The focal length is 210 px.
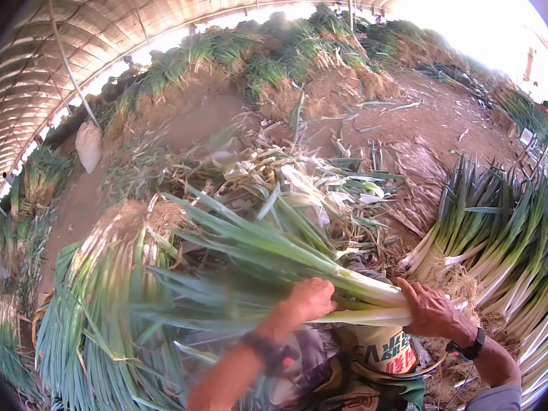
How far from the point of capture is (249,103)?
169.6cm

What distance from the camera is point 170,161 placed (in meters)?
1.342

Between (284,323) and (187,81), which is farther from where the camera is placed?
(187,81)

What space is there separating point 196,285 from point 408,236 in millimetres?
921

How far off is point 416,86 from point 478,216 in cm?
184.2

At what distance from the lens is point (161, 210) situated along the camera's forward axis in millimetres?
684

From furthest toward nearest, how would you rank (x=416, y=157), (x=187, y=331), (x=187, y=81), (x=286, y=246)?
(x=187, y=81) > (x=416, y=157) > (x=187, y=331) > (x=286, y=246)

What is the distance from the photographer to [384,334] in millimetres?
356

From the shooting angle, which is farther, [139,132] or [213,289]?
[139,132]

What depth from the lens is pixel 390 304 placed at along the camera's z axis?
0.341 m

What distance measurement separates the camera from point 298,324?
30.0 cm

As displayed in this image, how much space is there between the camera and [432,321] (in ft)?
0.871

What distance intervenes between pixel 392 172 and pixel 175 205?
113.4cm

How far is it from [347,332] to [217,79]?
85.82 inches

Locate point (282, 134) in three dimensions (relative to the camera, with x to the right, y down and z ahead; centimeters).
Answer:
(5.6, -50.6, 143.7)

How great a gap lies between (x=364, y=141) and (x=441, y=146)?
60.4 cm

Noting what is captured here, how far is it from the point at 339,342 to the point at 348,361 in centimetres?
6.0

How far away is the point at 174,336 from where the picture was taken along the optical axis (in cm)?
49.2

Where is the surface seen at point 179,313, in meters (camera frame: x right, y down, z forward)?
(-0.250, 0.280, 0.460)

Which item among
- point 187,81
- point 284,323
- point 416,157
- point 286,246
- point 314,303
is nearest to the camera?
point 284,323

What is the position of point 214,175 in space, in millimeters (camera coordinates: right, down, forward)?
(-340, -174, 1180)

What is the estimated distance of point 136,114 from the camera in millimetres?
1763
